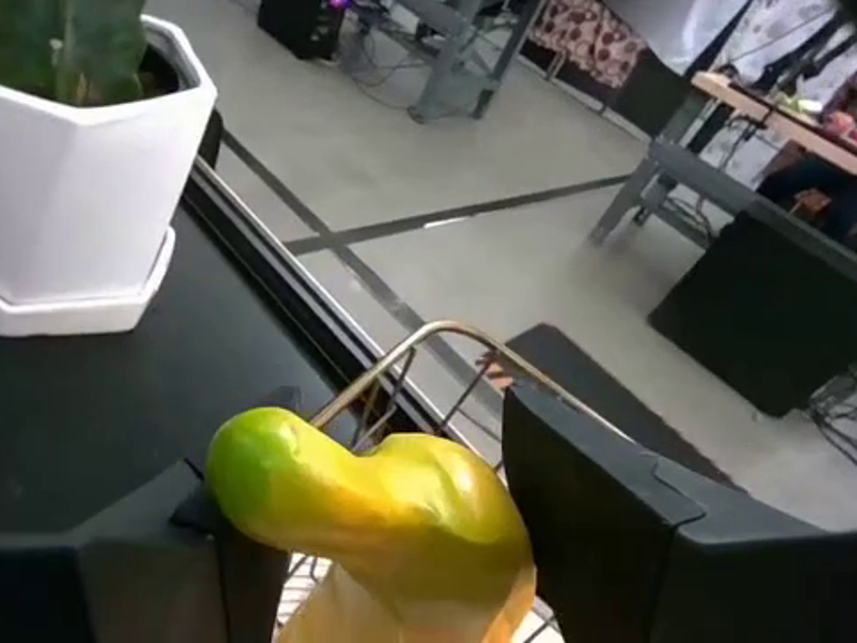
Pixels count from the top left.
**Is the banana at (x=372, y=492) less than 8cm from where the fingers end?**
yes

